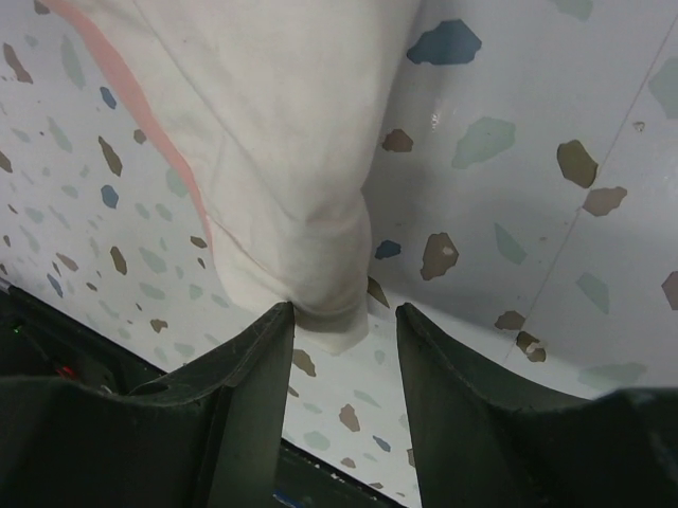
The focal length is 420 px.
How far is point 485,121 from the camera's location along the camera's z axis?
4.58 inches

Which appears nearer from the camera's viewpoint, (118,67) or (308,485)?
(118,67)

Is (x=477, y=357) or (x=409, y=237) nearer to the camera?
(x=477, y=357)

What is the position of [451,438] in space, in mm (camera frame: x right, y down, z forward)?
(19, 32, 74)

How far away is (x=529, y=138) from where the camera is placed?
0.113 meters

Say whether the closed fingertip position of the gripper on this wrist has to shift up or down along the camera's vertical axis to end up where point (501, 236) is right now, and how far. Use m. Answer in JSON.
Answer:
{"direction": "up", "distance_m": 0.025}

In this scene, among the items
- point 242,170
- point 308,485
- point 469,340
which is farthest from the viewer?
point 308,485

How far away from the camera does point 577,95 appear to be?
0.103 m

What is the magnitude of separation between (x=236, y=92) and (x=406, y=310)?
0.082m

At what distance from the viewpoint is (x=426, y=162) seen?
130 millimetres

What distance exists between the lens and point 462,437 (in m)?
0.067

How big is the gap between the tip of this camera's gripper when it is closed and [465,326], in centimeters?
4.6

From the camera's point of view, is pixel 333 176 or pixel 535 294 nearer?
pixel 333 176

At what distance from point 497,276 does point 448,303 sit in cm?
2.2

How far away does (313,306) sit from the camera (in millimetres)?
143

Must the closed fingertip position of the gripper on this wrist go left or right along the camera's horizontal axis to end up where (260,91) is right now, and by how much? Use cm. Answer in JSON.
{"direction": "left", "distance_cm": 2.1}

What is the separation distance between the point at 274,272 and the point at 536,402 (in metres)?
0.094

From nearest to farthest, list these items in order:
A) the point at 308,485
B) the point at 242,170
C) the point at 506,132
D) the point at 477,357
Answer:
1. the point at 477,357
2. the point at 506,132
3. the point at 242,170
4. the point at 308,485

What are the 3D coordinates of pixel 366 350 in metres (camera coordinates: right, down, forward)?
(0.008, 0.040, 0.187)

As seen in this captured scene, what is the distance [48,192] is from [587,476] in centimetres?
29.4

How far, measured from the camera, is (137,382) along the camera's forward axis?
1.043 feet

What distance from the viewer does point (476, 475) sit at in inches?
2.44

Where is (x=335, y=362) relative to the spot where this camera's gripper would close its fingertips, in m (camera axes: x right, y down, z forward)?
(-0.004, 0.031, 0.052)

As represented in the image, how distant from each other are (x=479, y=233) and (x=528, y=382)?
0.207 ft

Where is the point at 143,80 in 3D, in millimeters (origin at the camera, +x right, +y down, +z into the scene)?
(-79, -69, 159)

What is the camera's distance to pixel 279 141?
0.351ft

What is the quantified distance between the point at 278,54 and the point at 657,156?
0.096 meters
